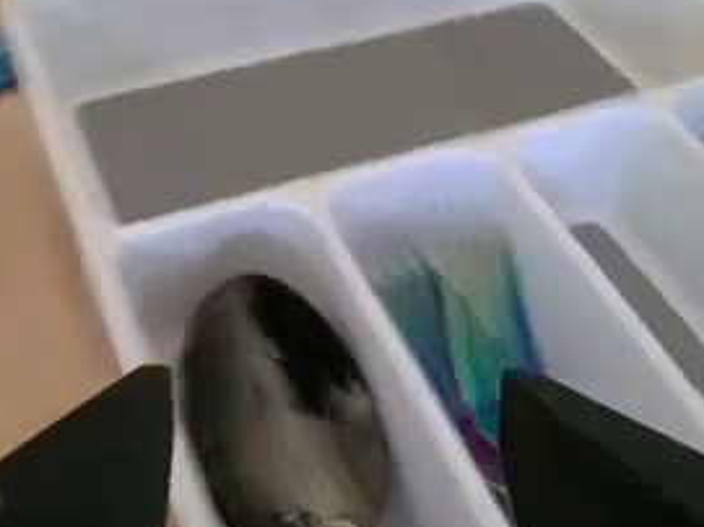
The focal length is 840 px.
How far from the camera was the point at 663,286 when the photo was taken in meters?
0.277

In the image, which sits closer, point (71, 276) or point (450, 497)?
point (450, 497)

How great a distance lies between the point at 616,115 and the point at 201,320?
0.152 meters

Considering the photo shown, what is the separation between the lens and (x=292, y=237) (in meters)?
0.230

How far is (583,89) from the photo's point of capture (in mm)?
345

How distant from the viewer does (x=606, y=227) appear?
0.289 meters

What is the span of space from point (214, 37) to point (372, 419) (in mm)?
184

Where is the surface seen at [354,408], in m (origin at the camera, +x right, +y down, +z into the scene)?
(0.000, 0.035, 0.207)

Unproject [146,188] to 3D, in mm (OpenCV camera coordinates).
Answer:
(-71, -26, 285)

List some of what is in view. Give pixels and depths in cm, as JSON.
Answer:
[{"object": "spoon", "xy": [281, 434], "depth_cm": 19.7}]

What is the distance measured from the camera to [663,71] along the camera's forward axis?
0.358m

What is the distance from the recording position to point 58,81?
11.63 inches

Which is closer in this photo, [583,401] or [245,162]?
[583,401]

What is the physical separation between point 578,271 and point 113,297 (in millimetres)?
123

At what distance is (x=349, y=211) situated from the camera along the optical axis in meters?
0.241

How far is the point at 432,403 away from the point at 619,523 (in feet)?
0.388

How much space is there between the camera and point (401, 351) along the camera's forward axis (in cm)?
20.7

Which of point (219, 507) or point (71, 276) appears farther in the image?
point (71, 276)
